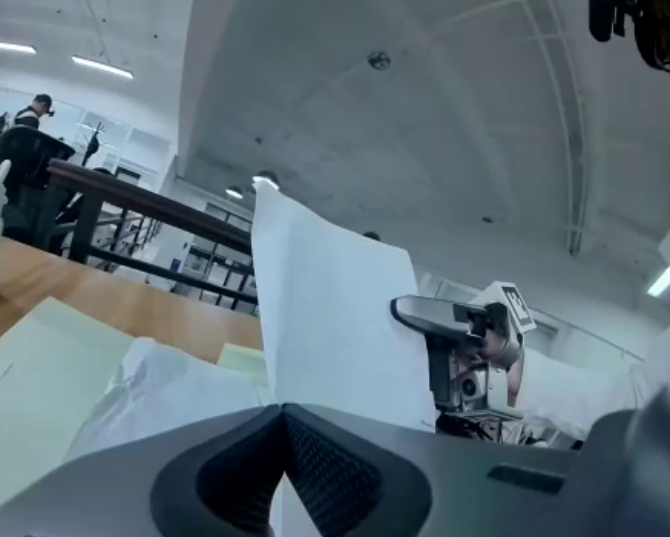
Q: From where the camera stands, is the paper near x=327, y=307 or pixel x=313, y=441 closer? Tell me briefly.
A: Should be pixel x=313, y=441.
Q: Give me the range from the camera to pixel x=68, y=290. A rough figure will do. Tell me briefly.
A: About 268mm.
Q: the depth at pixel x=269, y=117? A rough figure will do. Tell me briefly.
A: Close to 3634mm.
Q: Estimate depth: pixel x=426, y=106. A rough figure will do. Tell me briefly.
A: Roughly 2887mm from the viewpoint.
